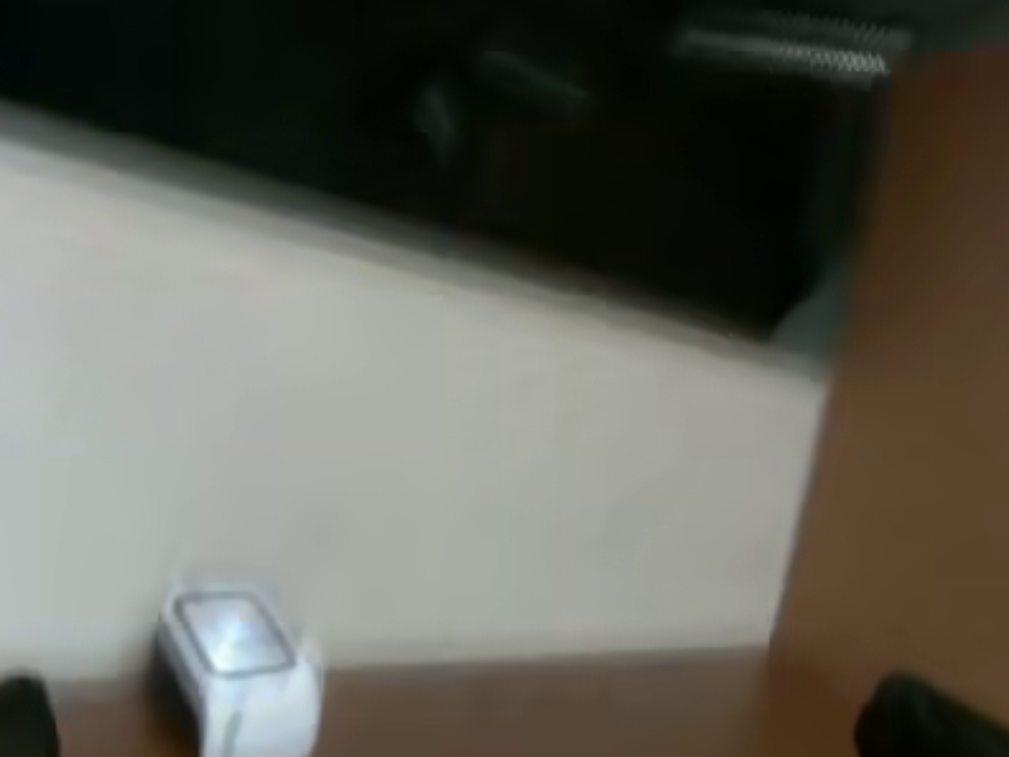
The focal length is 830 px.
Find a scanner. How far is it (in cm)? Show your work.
Position in the image: (240, 679)
Opposite edges: (181, 696), (316, 650)
Size in the image = √((316 − 181)² + (696 − 650)²) = 143 px
Physical size ≈ 9.1 cm
Distance from the camera = focal length × physical size ÷ size in the image = 830 × 9.1 ÷ 143 = 52.8 cm
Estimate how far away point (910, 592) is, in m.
0.949
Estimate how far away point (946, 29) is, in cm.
93.8
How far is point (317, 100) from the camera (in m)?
0.700
